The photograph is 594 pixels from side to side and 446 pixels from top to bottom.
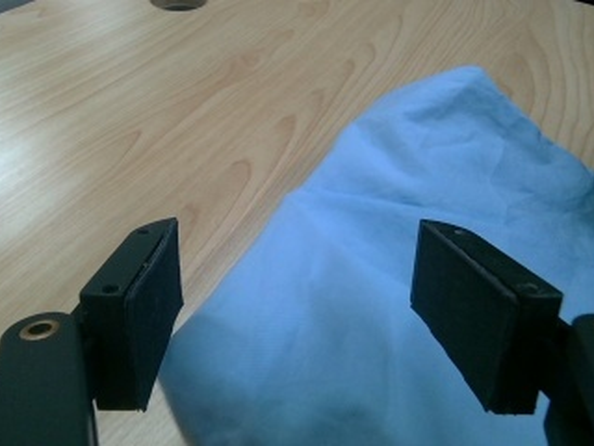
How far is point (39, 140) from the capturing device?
0.704 ft

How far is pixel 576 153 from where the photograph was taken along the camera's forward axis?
0.847 ft

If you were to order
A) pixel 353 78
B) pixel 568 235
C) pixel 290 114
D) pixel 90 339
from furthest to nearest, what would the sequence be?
pixel 353 78
pixel 290 114
pixel 568 235
pixel 90 339

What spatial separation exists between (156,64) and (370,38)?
0.551ft

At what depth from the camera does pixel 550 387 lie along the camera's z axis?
2.67 inches

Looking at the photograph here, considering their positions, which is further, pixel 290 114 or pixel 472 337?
pixel 290 114

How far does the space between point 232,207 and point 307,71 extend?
0.448 ft

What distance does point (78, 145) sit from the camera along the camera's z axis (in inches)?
8.45

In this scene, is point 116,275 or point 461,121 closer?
point 116,275

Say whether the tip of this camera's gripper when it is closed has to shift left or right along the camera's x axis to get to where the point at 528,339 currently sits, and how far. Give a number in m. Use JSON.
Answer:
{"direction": "right", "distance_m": 0.038}

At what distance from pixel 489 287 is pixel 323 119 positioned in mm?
195

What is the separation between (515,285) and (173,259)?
7.0cm

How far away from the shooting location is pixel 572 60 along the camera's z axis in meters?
0.33

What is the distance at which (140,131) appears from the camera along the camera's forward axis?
0.23 meters

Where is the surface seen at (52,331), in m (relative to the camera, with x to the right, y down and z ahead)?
(-0.040, 0.018, 0.063)

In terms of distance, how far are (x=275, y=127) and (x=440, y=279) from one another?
0.571ft

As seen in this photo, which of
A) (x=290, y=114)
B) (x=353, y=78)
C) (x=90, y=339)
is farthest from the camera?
(x=353, y=78)

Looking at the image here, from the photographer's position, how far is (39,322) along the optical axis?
0.07 m

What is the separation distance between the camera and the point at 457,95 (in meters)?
0.20

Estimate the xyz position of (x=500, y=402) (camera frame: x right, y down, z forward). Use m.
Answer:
(0.034, 0.031, 0.072)

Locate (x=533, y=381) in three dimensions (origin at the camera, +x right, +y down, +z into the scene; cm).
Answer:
(3.9, 2.7, 7.1)

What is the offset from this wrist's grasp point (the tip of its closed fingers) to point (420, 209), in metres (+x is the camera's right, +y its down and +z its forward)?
(0.048, -0.013, 0.048)

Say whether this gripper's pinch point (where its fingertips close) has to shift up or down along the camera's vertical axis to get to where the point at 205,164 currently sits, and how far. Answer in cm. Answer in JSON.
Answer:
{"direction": "up", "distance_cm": 3.9}

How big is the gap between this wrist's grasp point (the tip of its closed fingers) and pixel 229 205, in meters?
0.09

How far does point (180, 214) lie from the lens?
0.635 feet

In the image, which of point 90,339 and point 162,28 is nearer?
point 90,339

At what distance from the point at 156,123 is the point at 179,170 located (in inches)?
1.69
